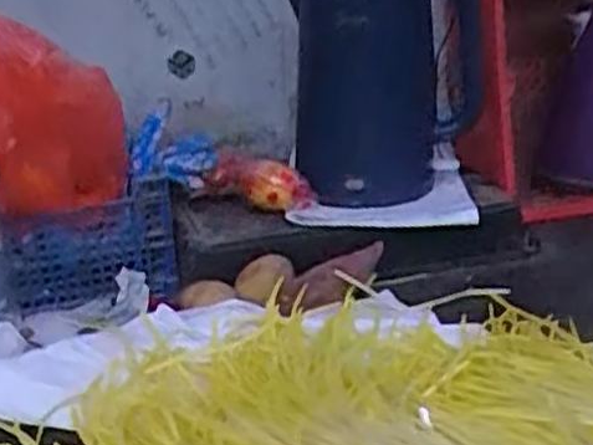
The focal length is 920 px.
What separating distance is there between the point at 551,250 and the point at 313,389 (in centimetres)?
42.1

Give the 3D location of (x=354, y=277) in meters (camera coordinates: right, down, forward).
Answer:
(0.056, 0.053, 0.889)

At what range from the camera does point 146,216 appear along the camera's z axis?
2.922 ft

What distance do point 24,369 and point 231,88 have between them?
0.59 meters

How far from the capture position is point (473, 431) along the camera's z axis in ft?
1.97

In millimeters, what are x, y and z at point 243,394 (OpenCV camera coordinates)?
(-40, 130, 691)

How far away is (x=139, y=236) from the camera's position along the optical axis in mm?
887

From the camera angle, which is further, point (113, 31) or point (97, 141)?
point (113, 31)

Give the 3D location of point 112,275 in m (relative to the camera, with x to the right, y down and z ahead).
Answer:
(-0.172, 0.049, 0.855)

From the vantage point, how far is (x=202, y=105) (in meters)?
1.11

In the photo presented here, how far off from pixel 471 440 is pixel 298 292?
28.3cm

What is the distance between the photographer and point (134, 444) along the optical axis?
648 millimetres

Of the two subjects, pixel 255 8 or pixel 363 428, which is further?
pixel 255 8

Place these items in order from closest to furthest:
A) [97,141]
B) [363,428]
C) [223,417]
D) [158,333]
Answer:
[363,428], [223,417], [158,333], [97,141]

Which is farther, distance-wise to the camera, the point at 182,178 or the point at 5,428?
the point at 182,178

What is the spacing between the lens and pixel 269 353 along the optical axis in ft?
2.47

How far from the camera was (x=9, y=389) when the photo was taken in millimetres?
723

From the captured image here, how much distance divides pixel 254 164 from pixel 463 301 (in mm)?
255

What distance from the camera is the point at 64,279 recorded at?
0.86m

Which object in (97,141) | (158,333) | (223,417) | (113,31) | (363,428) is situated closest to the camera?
(363,428)

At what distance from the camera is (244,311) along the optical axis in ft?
2.69

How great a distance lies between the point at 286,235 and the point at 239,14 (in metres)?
0.38

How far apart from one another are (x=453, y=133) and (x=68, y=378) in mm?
814
